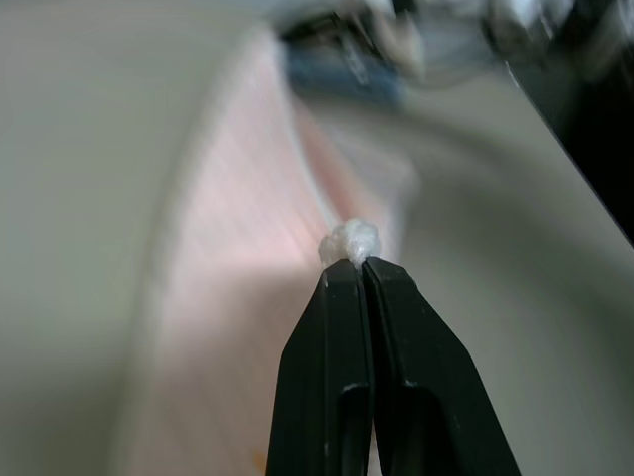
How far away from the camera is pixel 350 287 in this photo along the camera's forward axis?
0.076 m

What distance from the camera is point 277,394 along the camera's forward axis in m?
0.061

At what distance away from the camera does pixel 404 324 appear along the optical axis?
67 mm

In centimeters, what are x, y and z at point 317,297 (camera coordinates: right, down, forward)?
(0.0, 1.1, 7.6)

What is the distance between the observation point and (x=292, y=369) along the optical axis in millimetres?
64

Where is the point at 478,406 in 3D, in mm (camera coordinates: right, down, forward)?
(24, 25, 58)

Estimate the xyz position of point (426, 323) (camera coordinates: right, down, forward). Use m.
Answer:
(0.019, 0.015, 0.068)

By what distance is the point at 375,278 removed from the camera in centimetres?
7.9

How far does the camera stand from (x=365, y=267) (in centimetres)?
8.7

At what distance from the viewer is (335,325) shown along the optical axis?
67 millimetres

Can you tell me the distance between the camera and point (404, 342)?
2.51 inches

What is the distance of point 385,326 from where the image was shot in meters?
0.067
